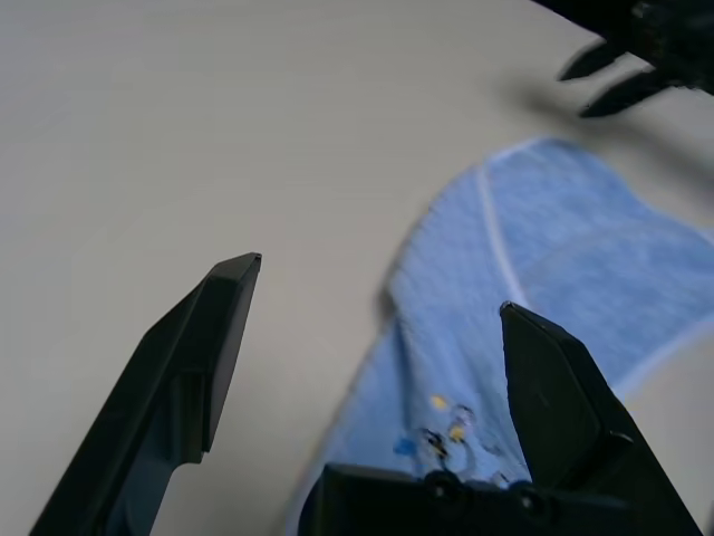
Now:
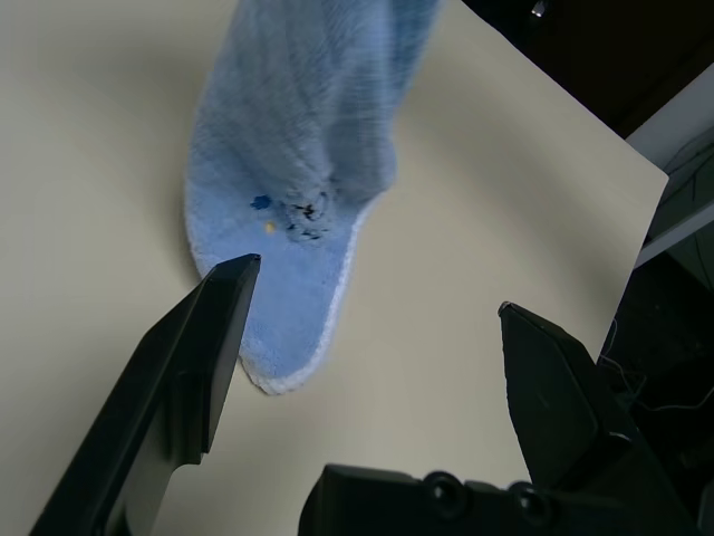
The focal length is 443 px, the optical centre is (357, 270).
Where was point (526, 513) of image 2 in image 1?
on the gripper
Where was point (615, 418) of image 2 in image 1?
on the gripper
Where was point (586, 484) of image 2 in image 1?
on the gripper
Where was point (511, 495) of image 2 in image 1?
on the gripper
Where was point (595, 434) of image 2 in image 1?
on the gripper
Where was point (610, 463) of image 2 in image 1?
on the gripper
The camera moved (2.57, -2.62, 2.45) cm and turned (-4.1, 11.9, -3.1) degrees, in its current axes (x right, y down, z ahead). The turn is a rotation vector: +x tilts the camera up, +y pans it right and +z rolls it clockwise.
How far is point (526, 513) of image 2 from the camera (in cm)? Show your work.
Match in image 1: it moves with the camera, so can't triangulate
Estimated depth ≈ 5.9 cm
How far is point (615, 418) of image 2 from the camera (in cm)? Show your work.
Match in image 1: it moves with the camera, so can't triangulate
Estimated depth ≈ 8.2 cm
